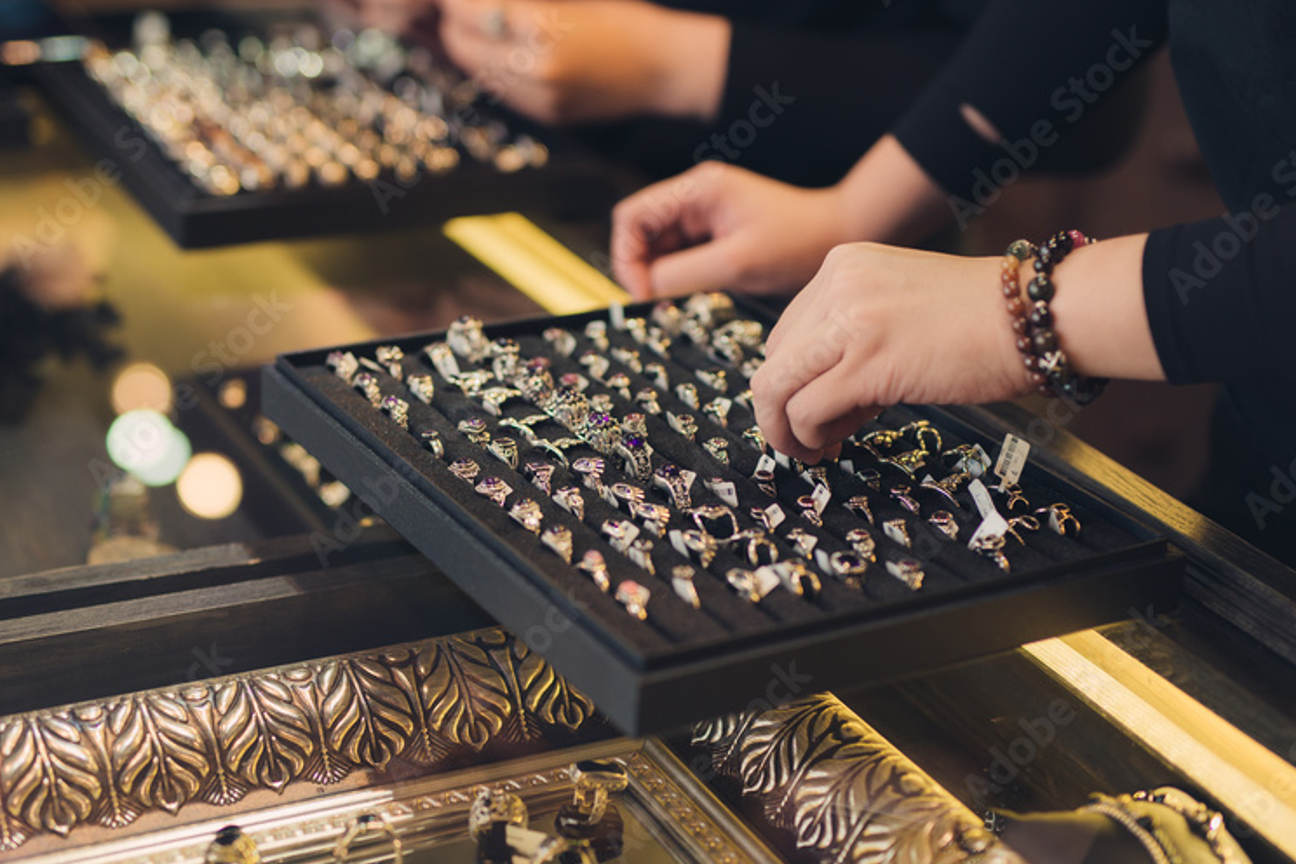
| distance from camera to the beaded bracelet at [1044, 317] | 879 millimetres |
| the black velvet ring tray at [723, 619] z-depth | 829 millimetres |
| range to the spot at [722, 803] | 861 millimetres |
